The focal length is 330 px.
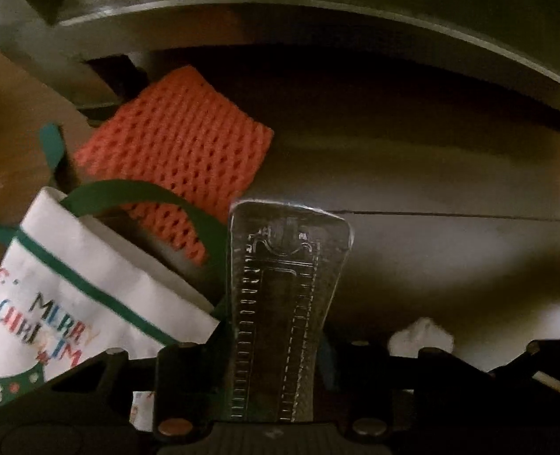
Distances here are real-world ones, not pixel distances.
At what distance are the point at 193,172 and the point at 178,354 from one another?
108 mm

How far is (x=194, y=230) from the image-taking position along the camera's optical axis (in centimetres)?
18.0

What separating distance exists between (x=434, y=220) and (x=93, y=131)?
23.6 cm

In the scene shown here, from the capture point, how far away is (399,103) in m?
0.209

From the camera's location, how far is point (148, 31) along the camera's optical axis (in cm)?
9.8

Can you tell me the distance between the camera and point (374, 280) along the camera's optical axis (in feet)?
0.684

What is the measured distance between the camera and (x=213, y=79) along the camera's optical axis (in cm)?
19.2

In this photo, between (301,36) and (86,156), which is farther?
(86,156)

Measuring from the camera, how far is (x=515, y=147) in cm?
22.4

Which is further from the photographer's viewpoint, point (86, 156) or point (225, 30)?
point (86, 156)

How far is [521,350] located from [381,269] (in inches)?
7.06

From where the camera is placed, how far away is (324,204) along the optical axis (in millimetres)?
202

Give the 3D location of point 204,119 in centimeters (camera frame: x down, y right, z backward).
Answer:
(-5.8, -4.0, -16.9)

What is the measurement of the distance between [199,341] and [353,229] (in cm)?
11.4

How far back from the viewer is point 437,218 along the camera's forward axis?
21.4 centimetres

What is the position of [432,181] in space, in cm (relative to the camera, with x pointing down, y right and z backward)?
(-3.3, 10.6, -21.3)

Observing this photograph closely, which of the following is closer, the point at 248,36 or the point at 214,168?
the point at 248,36
